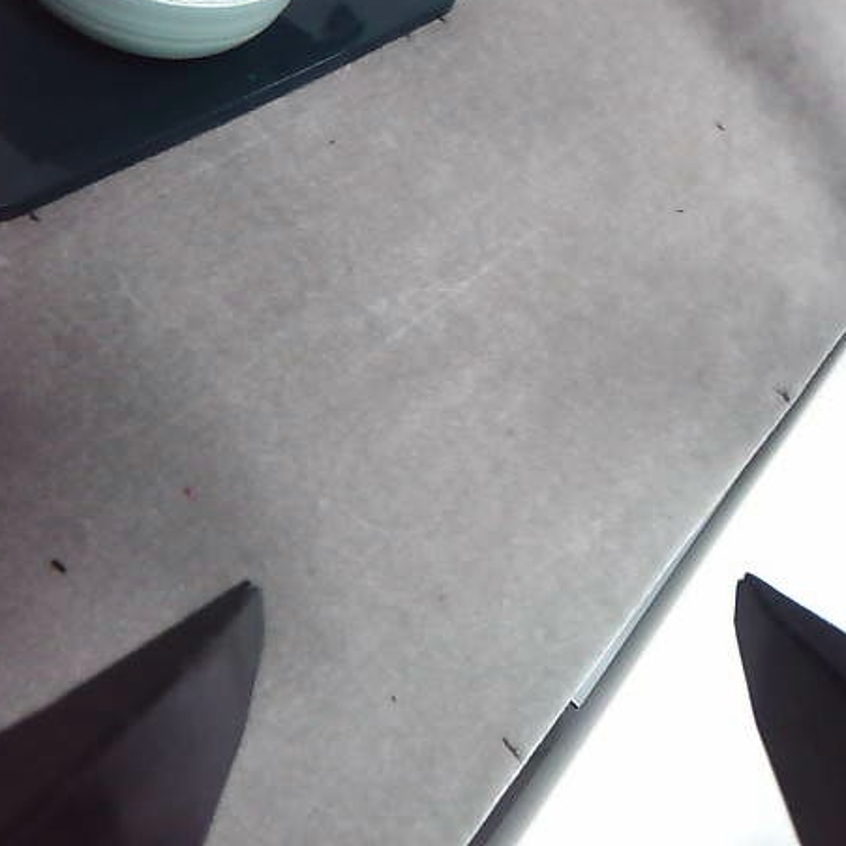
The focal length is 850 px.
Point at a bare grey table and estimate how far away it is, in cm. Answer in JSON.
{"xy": [451, 359], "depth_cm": 34.5}
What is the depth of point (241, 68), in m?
0.350
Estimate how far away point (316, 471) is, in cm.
30.4
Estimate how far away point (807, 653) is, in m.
0.096
